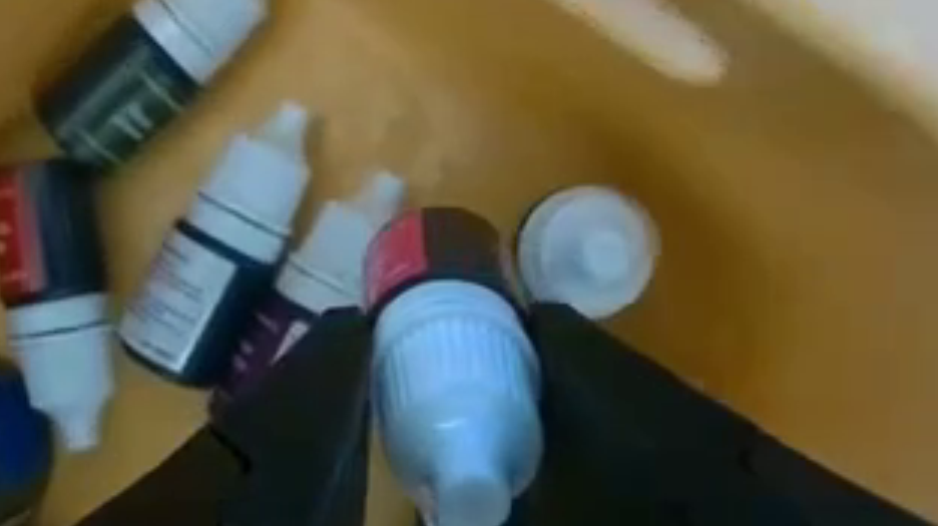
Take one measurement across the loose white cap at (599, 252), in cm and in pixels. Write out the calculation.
Physical size ≈ 1.9 cm
Opposite edges: (518, 231), (654, 267)
Apparent size = √((654 - 518)² + (267 - 231)²) = 141 px
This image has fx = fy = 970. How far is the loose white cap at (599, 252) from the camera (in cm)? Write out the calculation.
Distance from the camera = focal length × physical size / apparent size = 970 × 1.9 / 141 = 13.1 cm
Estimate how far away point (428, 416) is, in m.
0.087
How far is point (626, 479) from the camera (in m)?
0.073
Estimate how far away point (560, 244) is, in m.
0.130
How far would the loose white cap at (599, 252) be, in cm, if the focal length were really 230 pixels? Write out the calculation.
Distance from the camera = focal length × physical size / apparent size = 230 × 1.9 / 141 = 3.1 cm
